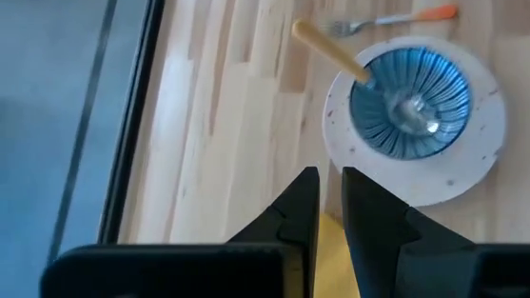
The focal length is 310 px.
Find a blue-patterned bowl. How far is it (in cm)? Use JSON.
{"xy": [415, 73], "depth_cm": 34.5}
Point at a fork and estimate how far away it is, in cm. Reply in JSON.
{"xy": [339, 28], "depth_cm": 42.4}
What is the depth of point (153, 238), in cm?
45.1
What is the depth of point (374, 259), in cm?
7.0
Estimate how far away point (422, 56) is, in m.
0.33
